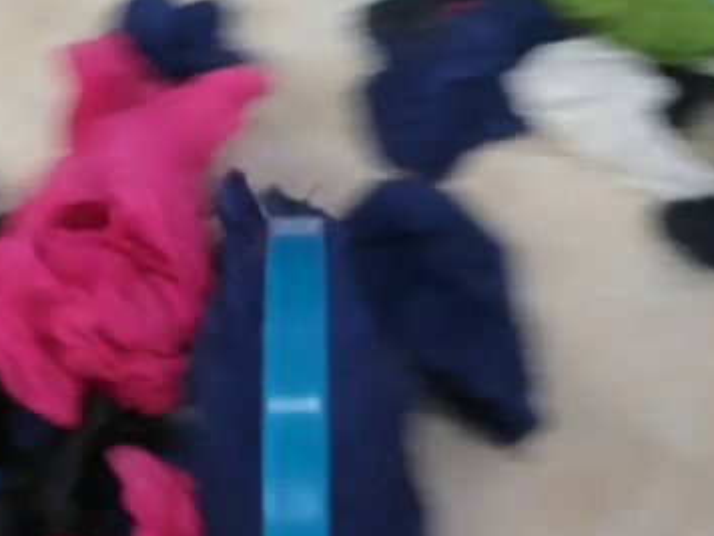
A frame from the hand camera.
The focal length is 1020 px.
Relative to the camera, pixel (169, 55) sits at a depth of 11.9 inches.
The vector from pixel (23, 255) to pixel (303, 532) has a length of 5.0 inches.
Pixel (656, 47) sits 11.8 inches from the camera.
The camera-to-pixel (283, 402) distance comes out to 5.1 inches.
